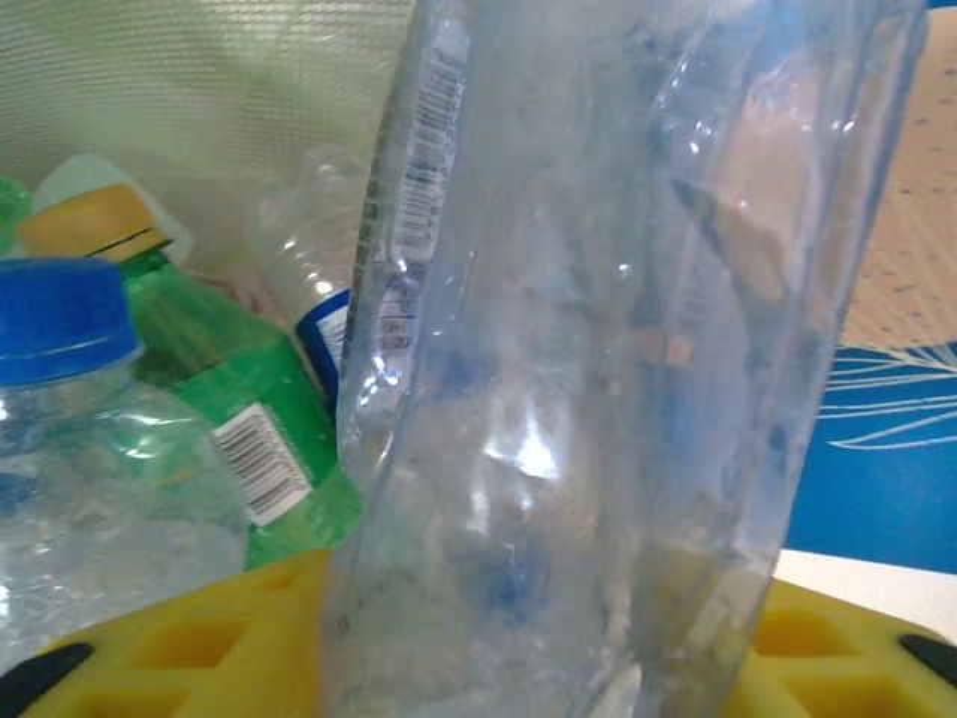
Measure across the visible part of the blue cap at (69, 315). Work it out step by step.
Real size ≈ 2.1 cm
Endpoints: (69, 259), (69, 376)
Size in the image = 376 − 259 = 117 px
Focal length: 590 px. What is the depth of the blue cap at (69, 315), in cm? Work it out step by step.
Distance from the camera = focal length × real size ÷ size in the image = 590 × 2.1 ÷ 117 = 10.6 cm
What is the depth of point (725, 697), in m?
0.058
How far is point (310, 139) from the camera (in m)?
0.205
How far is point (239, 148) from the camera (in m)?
0.215
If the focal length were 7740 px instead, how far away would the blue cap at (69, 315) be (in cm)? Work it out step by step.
Distance from the camera = focal length × real size ÷ size in the image = 7740 × 2.1 ÷ 117 = 138.9 cm
